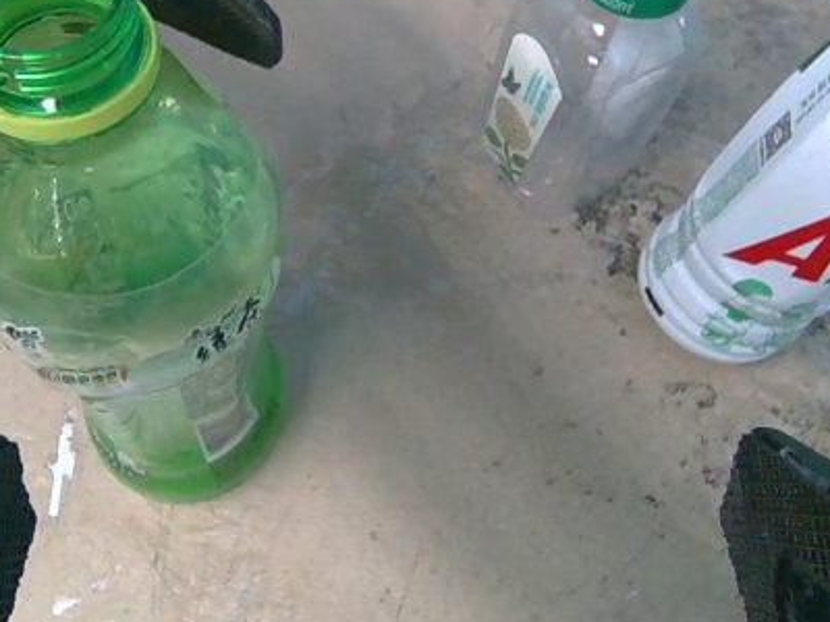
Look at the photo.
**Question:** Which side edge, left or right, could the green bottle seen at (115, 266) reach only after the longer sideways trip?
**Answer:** right

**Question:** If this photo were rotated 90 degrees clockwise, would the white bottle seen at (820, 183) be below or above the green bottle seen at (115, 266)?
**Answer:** below

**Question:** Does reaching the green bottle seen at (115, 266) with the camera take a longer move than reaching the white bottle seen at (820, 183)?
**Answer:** no

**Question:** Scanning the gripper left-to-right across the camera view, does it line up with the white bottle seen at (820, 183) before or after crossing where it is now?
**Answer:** after

